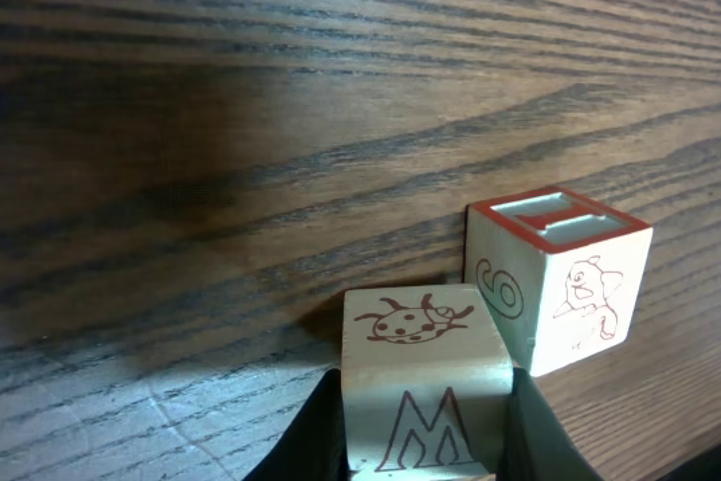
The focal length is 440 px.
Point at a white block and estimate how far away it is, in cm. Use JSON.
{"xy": [426, 362], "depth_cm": 7.7}
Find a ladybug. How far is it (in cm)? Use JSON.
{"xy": [408, 325], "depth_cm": 8.7}
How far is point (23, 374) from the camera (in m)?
0.076
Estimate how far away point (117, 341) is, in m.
0.082
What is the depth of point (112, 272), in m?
0.076
